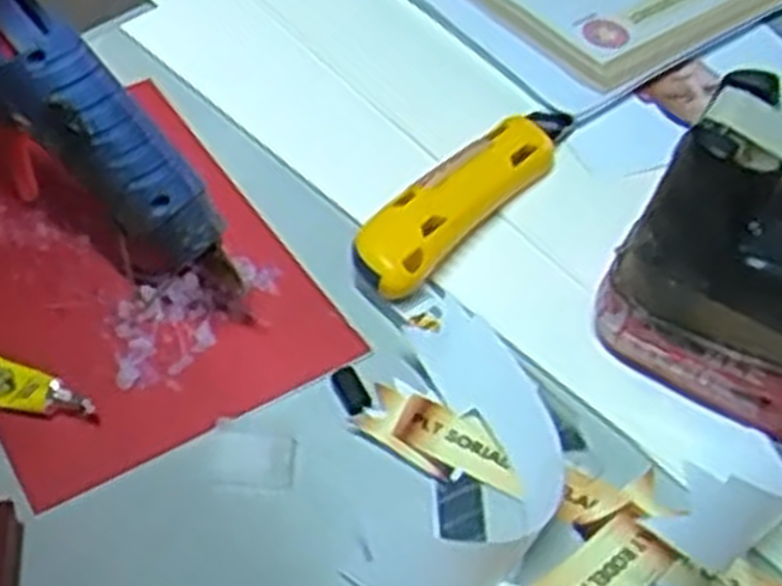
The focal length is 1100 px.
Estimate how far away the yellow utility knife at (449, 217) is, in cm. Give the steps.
Opposite edges: (373, 286), (565, 114)
True size across the line of sight ~ 11.3 cm
Apparent size = sqrt((565 - 373)**2 + (286 - 114)**2) = 258 px
Distance = focal length * true size / apparent size = 1100 * 11.3 / 258 = 48.2 cm
